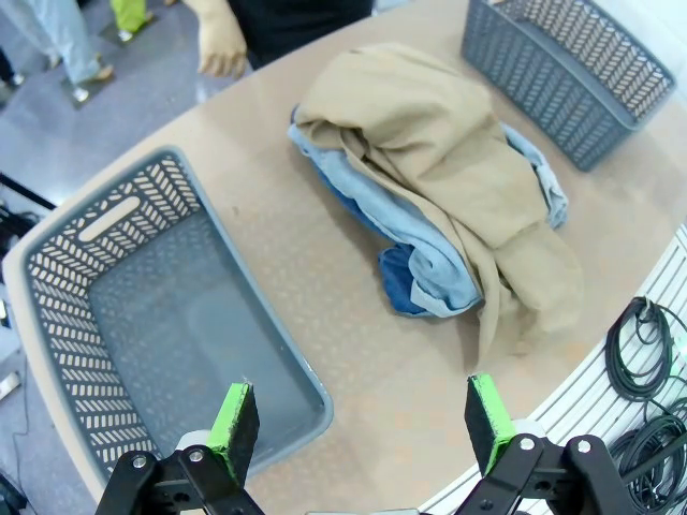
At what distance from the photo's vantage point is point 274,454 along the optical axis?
10.56 inches

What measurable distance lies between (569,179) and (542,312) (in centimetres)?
24.2

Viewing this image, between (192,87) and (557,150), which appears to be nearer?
(557,150)

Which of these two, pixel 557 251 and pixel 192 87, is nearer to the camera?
pixel 557 251

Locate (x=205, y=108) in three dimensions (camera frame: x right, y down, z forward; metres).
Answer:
(-0.199, -0.218, 0.513)

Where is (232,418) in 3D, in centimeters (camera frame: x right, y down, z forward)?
(-3.3, 4.8, 10.7)

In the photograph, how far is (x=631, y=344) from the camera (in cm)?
54.1

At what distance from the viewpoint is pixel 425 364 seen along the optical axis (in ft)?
1.340

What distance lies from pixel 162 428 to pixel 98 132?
1669 millimetres

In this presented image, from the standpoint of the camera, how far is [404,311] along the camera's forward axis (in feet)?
1.394

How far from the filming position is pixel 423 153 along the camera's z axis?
0.350 meters

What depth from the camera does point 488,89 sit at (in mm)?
521

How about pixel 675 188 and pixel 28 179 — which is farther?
pixel 28 179

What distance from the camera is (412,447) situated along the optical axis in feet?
1.249

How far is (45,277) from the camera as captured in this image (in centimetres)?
34.9

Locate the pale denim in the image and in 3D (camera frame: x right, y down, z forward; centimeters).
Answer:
(440, 264), at (8.6, 0.5, 33.6)

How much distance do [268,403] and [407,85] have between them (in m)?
0.353

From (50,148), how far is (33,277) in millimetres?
1719
